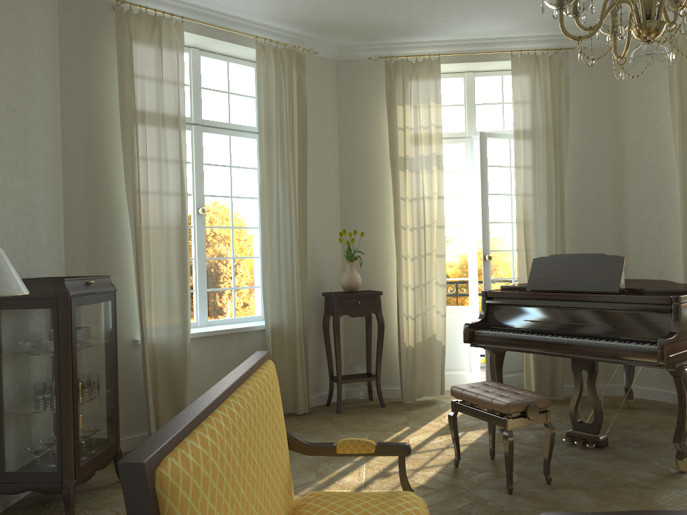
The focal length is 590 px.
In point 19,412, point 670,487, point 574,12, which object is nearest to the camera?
point 574,12

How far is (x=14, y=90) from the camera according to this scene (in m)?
3.81

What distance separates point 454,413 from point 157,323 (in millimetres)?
2356

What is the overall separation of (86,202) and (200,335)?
1.41 meters

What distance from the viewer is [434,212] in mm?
5973

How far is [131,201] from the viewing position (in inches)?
178

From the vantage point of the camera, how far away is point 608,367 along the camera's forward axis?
5963mm

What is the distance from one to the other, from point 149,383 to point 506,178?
398 centimetres

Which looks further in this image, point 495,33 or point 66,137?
point 495,33

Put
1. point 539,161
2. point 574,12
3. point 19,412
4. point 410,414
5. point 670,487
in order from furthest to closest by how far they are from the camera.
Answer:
point 539,161, point 410,414, point 670,487, point 19,412, point 574,12

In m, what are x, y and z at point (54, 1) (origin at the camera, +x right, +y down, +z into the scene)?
(-2.10, -1.86, 4.32)

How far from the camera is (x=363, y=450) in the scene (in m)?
2.39

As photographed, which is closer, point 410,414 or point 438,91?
point 410,414

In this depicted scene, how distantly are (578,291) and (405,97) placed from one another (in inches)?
105

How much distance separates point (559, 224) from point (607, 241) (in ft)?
1.96

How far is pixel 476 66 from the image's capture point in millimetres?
6158

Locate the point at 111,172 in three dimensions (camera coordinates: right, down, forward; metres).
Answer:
(-1.79, -0.66, 4.59)

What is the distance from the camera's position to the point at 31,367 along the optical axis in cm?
335

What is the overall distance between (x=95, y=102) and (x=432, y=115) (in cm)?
312

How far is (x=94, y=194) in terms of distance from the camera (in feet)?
14.8

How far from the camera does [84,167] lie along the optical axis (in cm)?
446

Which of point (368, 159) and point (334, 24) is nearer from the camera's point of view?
point (334, 24)

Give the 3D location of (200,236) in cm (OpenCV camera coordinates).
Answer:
(-129, -19, 540)
